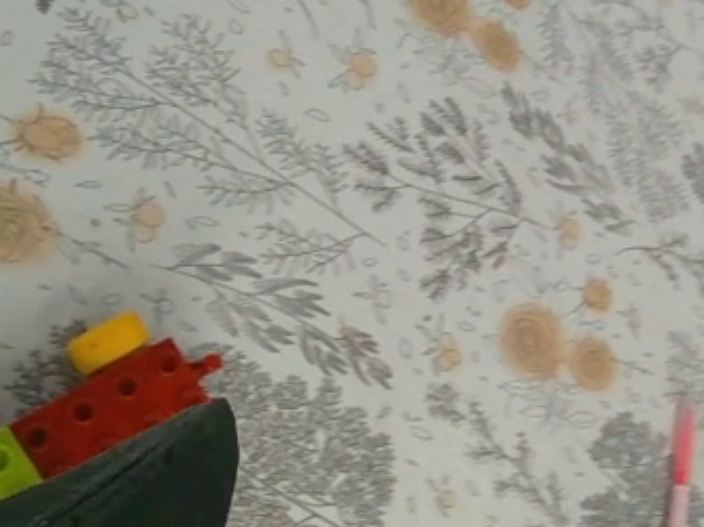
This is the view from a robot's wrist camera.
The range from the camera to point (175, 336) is 36 cm.
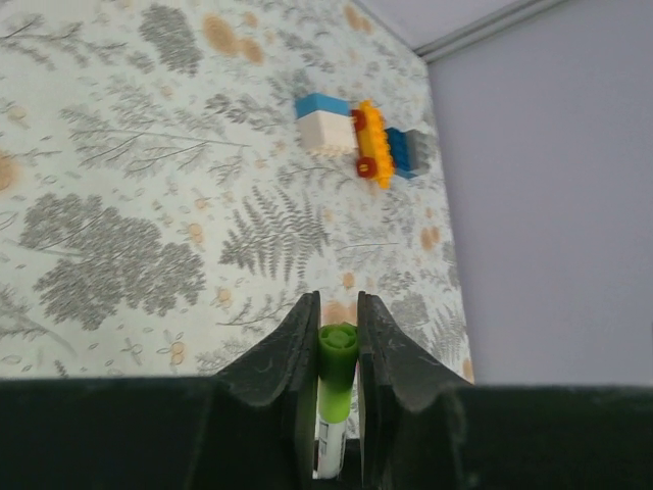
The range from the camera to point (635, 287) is 64 cm.
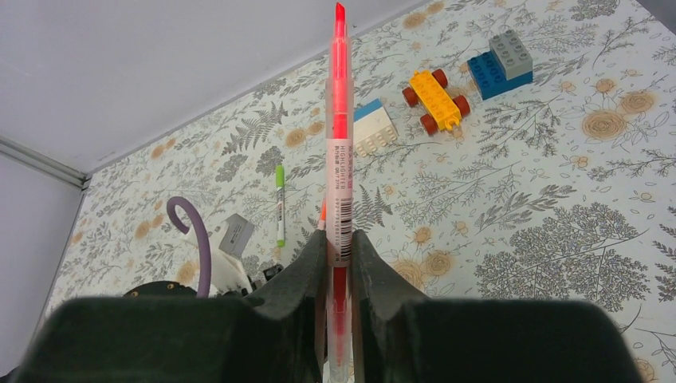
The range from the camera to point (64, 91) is 70 cm.
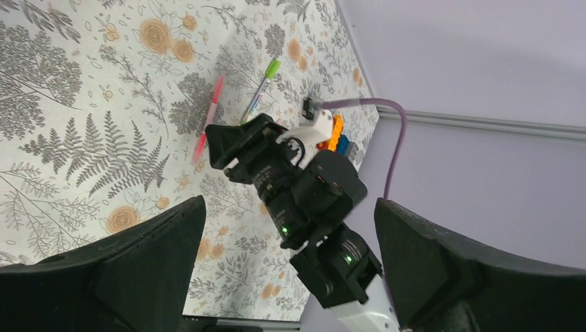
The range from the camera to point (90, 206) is 35 cm.
